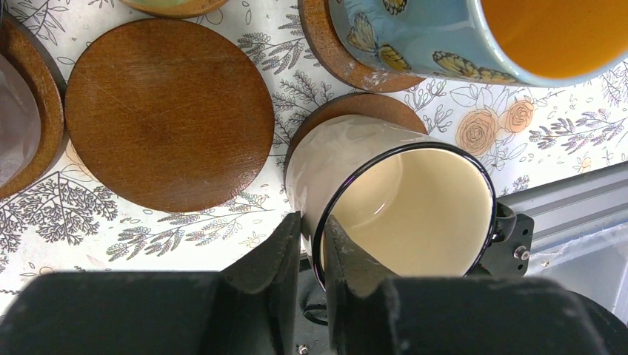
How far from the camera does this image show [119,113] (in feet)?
0.558

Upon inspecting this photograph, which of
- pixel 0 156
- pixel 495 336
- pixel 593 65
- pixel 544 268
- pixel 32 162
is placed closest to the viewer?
pixel 495 336

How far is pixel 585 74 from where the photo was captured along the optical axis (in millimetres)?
99

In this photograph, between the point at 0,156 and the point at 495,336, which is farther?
the point at 0,156

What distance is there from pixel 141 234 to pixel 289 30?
6.26 inches

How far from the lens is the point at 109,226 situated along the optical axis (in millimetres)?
199

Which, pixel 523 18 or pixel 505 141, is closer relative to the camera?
pixel 523 18

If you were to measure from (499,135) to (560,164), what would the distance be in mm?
83

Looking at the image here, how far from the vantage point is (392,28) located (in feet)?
0.403

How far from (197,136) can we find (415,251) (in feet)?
0.463

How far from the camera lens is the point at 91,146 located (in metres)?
0.171

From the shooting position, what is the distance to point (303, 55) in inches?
7.71

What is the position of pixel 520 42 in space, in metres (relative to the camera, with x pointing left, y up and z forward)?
(-0.081, 0.055, 0.124)

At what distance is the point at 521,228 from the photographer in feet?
0.929

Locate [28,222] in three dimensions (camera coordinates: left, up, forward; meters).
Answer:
(0.169, -0.024, 0.185)

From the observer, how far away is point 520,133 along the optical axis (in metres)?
0.264

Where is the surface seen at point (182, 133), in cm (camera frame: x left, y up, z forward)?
(7.6, 2.7, 18.2)

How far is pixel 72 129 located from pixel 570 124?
1.210ft

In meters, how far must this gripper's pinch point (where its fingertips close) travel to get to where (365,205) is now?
0.068

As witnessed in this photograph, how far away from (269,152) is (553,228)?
0.978 ft

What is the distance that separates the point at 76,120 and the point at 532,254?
391mm

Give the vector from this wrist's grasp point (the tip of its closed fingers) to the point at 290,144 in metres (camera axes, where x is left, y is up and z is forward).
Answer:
(0.014, 0.043, 0.060)

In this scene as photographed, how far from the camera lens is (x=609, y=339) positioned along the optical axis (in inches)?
6.18

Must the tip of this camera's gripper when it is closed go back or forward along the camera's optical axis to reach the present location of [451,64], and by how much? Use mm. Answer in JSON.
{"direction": "back", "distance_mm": 39}

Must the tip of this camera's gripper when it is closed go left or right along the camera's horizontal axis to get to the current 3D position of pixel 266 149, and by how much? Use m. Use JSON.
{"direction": "left", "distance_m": 0.029}

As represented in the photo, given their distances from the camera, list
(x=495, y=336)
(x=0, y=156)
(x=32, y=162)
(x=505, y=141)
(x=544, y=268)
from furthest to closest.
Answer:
(x=544, y=268) → (x=505, y=141) → (x=32, y=162) → (x=0, y=156) → (x=495, y=336)

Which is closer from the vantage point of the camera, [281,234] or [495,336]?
[495,336]
